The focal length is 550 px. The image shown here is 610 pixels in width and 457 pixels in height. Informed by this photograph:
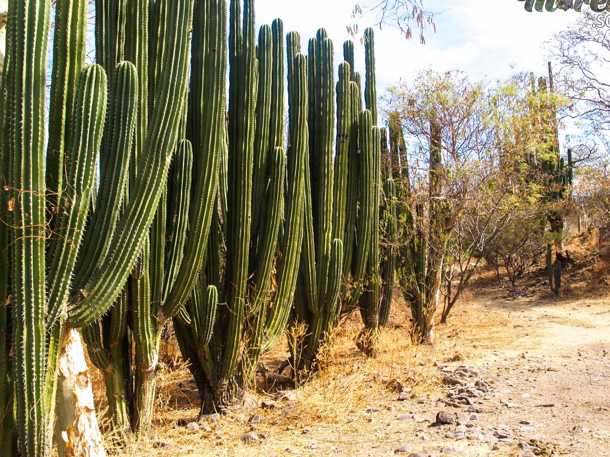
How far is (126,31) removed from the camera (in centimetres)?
459

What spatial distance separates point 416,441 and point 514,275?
14713 millimetres

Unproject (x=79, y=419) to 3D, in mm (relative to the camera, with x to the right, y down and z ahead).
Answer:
(-1433, 1219, 3506)

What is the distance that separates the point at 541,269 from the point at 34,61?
1741 cm

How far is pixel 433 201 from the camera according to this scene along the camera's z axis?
929 centimetres

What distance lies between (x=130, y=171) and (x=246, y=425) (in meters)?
2.51

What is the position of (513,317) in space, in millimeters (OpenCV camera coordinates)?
(4697, 2000, 12322)

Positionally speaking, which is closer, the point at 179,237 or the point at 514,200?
the point at 179,237

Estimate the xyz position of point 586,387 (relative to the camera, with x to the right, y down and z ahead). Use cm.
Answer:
(293, 165, 566)

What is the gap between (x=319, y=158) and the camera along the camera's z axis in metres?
7.09

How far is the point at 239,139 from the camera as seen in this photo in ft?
18.8

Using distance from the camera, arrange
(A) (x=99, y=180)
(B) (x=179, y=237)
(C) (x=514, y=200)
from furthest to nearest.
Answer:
(C) (x=514, y=200), (B) (x=179, y=237), (A) (x=99, y=180)

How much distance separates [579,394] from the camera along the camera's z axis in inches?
213

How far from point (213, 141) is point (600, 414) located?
4151mm

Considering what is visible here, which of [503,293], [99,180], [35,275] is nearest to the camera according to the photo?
[35,275]

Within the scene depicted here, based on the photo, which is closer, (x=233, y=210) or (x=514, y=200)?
(x=233, y=210)

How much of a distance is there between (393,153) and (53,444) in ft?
25.0

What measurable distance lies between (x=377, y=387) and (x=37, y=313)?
12.9ft

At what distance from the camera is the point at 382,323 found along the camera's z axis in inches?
330

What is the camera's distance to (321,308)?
6.87m

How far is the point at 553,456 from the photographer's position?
12.4 ft

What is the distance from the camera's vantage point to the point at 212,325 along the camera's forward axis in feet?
17.3

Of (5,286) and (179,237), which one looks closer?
(5,286)
